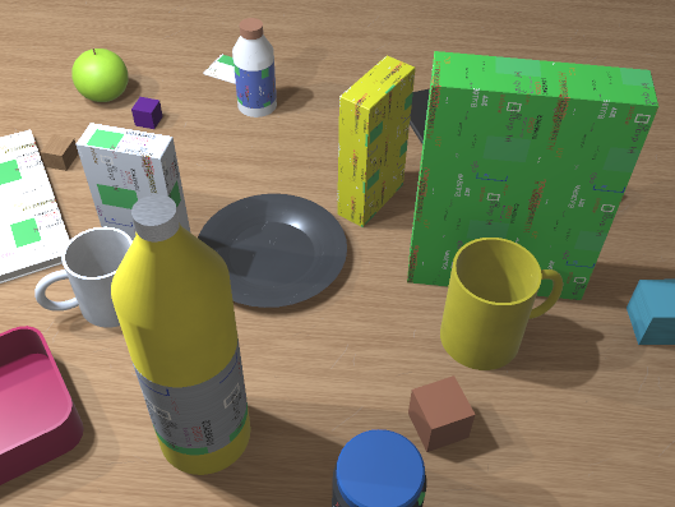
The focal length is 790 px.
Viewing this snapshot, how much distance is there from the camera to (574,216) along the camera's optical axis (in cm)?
78.6

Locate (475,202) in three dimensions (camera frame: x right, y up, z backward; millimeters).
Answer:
(139, 52, -788)

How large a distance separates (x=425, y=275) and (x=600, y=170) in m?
0.23

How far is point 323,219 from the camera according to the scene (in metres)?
0.94

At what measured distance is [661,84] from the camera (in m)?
1.15

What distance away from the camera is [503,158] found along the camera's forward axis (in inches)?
29.18

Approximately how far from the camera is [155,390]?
2.090ft

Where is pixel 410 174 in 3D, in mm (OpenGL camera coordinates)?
(95, 103, -1016)

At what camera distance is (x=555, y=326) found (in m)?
0.86

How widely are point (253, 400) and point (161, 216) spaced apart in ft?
1.04

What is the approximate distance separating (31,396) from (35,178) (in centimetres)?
31.1

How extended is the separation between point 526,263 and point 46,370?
0.50 m

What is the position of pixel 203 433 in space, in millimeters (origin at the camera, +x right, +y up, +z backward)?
(-116, -156, -685)

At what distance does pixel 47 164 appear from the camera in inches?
39.73

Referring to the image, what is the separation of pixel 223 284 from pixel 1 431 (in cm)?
33.2

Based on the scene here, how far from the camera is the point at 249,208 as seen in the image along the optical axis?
0.95 m

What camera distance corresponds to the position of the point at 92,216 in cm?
95.9
